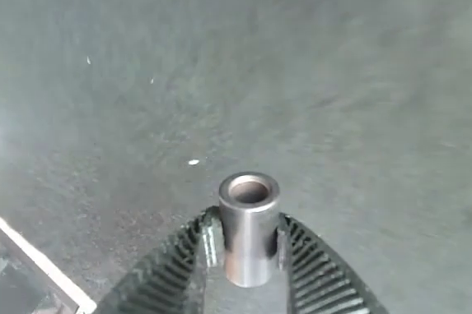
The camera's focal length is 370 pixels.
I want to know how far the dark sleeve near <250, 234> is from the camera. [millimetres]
It's roughly 118mm from the lens.

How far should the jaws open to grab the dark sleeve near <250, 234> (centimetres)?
roughly 1.7cm

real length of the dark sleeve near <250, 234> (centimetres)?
It comes to about 4.1cm.

